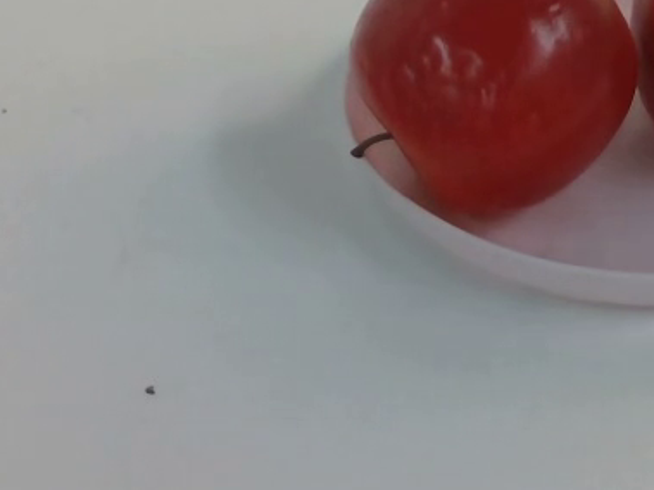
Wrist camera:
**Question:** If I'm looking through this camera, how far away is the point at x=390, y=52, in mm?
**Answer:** about 273 mm

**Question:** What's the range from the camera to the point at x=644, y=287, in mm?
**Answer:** about 280 mm

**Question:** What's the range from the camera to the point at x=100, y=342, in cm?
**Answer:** about 30.5 cm

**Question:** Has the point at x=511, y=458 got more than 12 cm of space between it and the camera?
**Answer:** yep

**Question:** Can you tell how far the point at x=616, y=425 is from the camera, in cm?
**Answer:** about 26.4 cm

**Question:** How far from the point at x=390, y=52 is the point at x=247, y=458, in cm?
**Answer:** about 11.2 cm

